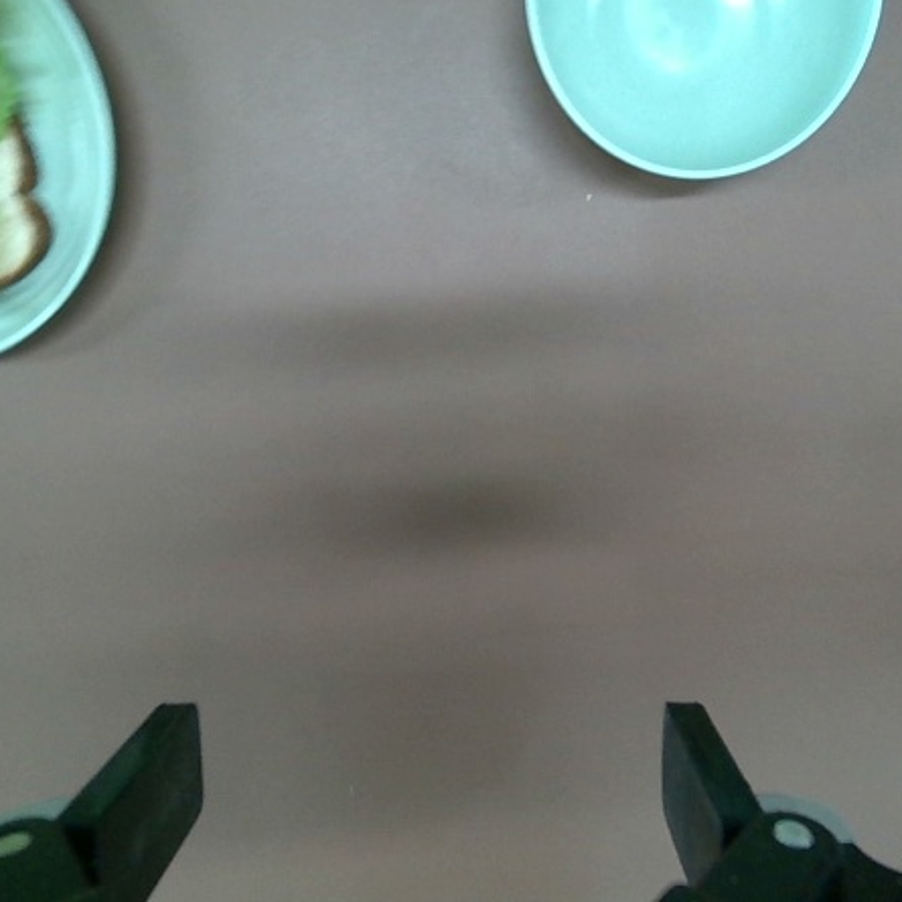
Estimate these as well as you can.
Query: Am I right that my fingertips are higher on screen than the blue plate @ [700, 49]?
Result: no
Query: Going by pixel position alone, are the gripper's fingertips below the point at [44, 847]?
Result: no
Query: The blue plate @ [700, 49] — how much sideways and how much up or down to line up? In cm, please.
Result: right 10.4, up 20.8
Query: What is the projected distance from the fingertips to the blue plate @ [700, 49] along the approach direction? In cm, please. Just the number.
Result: 19.1
